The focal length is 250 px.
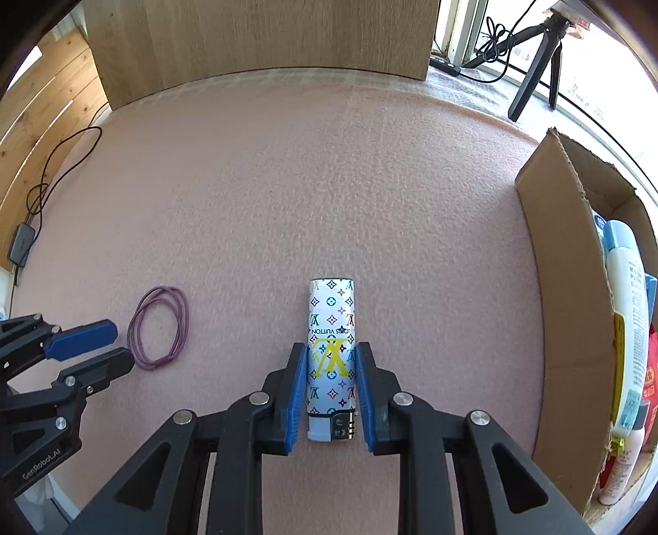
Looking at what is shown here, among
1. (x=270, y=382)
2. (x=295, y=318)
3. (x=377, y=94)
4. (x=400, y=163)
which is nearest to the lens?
(x=270, y=382)

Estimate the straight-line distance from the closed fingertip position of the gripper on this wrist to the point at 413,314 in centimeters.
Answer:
4.8

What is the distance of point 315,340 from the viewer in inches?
4.51

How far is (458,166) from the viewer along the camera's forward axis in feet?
0.528

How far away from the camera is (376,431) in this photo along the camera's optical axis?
68mm

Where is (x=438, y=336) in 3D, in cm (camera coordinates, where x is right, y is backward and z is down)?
(5.8, -12.6, 2.7)

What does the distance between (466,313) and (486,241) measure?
2.07 inches

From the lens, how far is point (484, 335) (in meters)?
0.124

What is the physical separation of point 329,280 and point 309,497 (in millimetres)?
120

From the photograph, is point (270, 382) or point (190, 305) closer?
point (270, 382)

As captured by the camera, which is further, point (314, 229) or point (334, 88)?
point (334, 88)

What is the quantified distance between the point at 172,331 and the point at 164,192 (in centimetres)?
11.7

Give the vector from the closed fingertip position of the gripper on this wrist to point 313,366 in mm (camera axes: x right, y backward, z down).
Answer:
(-9, 18, 0)

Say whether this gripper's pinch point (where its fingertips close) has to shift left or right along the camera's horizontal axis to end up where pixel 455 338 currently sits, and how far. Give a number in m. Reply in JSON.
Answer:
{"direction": "right", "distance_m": 0.067}

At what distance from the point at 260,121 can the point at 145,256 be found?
0.487 ft

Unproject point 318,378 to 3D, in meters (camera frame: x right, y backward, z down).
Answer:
(-0.005, -0.109, 0.042)

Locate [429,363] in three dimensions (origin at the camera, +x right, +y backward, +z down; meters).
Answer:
(0.052, -0.122, 0.041)

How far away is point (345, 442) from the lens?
11.2cm

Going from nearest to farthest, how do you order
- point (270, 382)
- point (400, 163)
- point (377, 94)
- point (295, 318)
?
point (270, 382) → point (295, 318) → point (400, 163) → point (377, 94)

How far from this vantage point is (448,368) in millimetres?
121

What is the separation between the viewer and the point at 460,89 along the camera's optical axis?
8.02 inches

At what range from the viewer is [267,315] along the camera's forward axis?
5.25 inches

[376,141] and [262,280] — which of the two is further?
[376,141]

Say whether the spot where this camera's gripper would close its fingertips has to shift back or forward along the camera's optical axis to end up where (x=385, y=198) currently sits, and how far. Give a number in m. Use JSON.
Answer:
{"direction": "forward", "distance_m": 0.024}

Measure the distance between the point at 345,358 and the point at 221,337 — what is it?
7.0 cm

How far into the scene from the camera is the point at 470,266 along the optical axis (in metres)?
0.137
